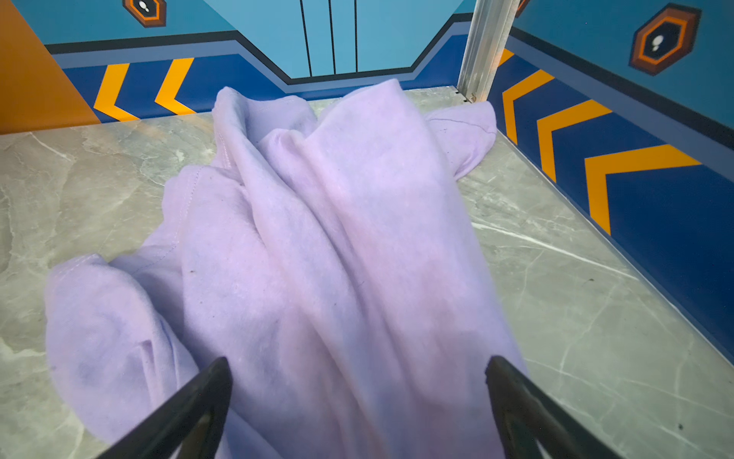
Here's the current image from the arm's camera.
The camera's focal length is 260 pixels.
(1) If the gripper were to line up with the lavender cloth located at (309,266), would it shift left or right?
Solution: Easy: left.
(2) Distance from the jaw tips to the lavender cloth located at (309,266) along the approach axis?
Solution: 0.061 meters forward.
